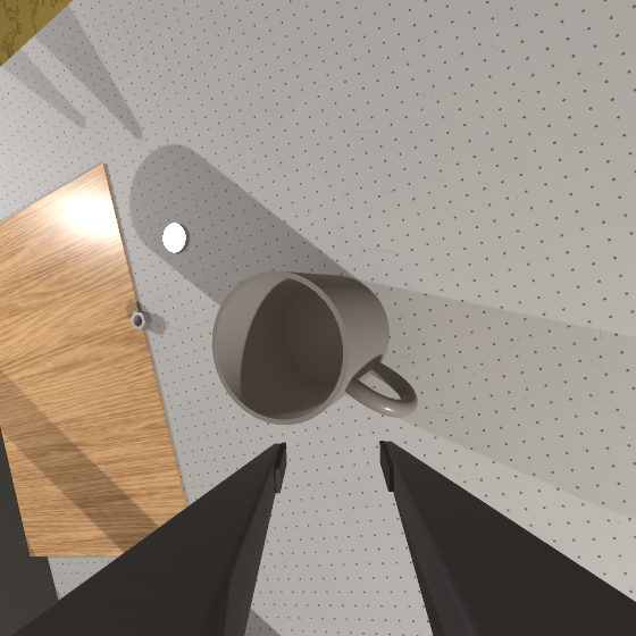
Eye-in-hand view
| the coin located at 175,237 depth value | 35 centimeters. |
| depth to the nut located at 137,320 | 37 centimeters. |
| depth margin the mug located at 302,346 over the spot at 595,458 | 7 centimeters. |
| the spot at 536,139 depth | 24 centimeters. |
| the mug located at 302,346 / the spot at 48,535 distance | 40 centimeters. |
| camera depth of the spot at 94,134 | 39 centimeters. |
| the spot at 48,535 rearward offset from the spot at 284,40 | 15 centimeters. |
